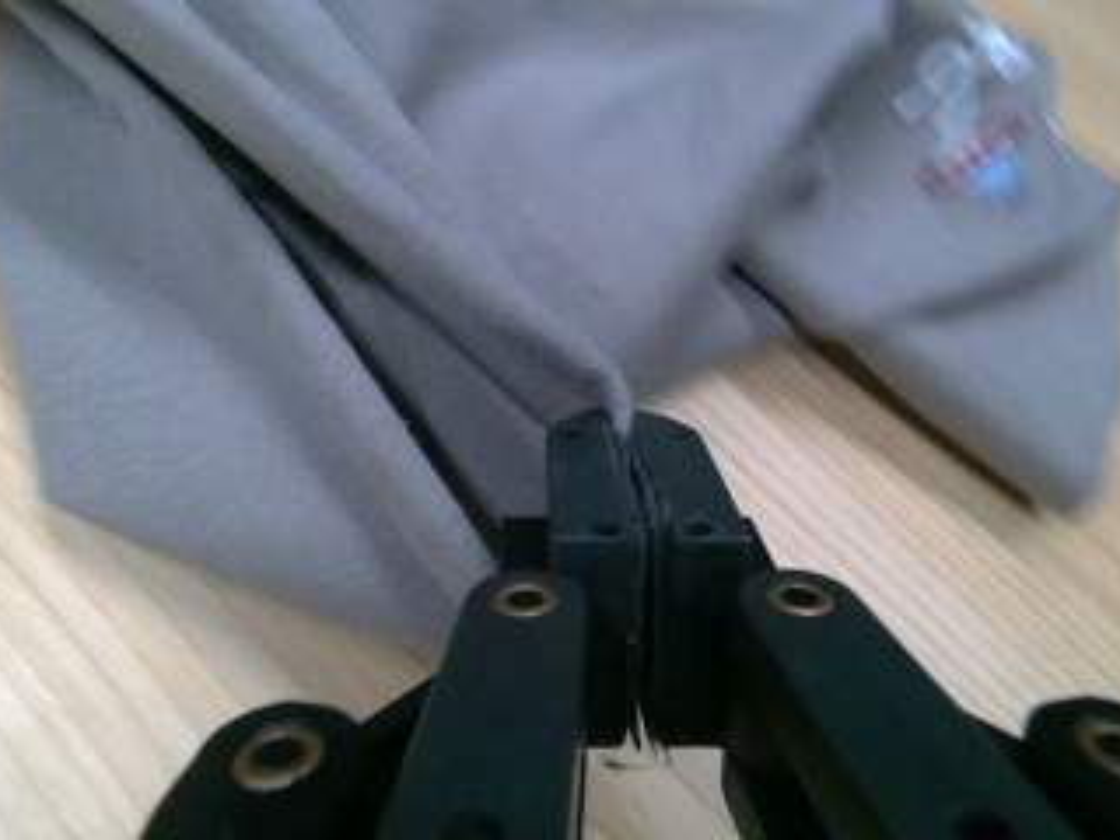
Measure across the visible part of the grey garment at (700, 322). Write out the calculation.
Real size ≈ 22.9 cm
Edge pixels: (12, 322), (1118, 322)
Size in the image = 1118 - 12 = 1106 px
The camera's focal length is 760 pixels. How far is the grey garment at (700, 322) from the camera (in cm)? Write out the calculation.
Distance = focal length · real size / size in the image = 760 · 22.9 / 1106 = 15.7 cm
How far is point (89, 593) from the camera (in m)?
0.122
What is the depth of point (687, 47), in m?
0.183
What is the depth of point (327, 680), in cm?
11.3
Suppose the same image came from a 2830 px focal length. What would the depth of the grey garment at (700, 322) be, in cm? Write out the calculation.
Distance = focal length · real size / size in the image = 2830 · 22.9 / 1106 = 58.6 cm
